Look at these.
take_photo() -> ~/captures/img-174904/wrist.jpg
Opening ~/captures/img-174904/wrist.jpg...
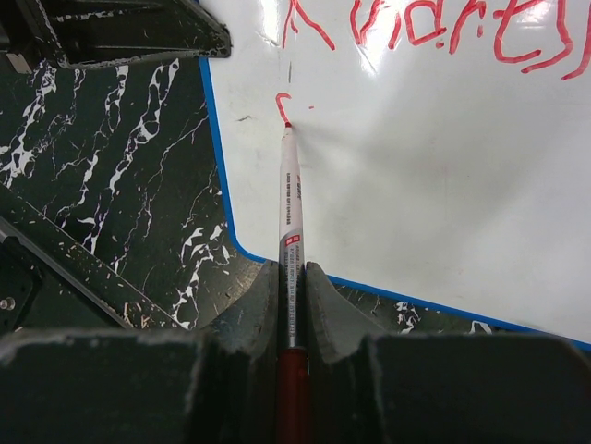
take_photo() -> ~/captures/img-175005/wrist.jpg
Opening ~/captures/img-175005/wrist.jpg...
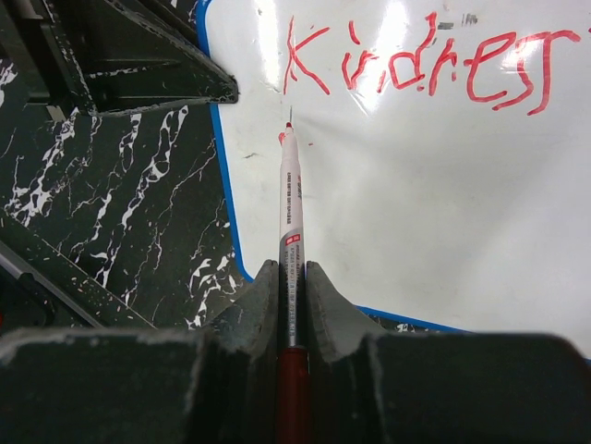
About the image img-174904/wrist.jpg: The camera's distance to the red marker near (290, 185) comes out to 7 in.
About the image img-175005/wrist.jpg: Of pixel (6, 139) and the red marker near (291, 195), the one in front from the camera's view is the red marker near (291, 195).
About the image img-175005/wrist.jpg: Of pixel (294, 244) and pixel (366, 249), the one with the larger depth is pixel (366, 249).
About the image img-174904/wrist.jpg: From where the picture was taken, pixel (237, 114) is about 8 in away.
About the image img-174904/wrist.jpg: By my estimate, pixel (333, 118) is 7 in from the camera.
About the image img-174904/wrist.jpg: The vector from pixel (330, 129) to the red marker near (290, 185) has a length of 2 in.
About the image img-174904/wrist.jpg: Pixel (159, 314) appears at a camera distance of 13 in.
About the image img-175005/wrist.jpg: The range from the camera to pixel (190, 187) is 14 in.
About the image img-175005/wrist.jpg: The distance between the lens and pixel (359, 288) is 10 in.
